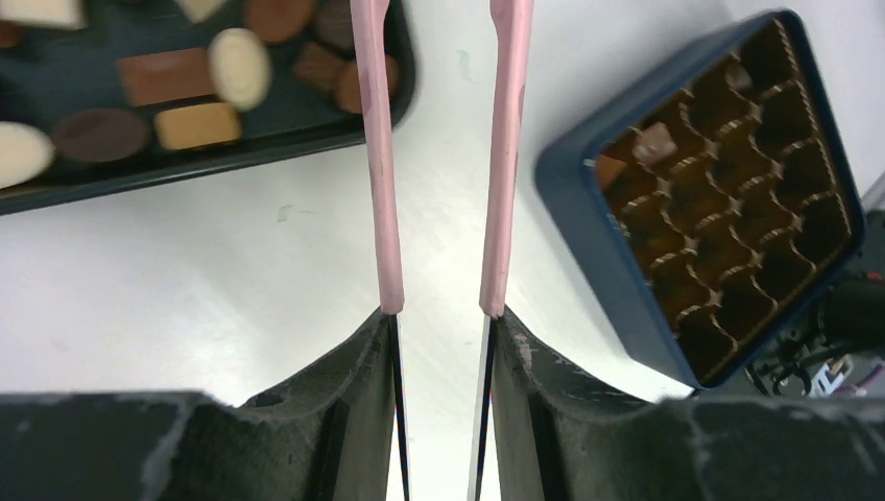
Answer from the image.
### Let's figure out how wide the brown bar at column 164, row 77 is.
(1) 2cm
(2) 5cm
1

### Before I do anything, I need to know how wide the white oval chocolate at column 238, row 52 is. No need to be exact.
3cm

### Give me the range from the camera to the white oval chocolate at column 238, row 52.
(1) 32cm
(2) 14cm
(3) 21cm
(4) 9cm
3

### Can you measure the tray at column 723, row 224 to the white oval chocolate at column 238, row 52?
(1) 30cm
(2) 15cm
1

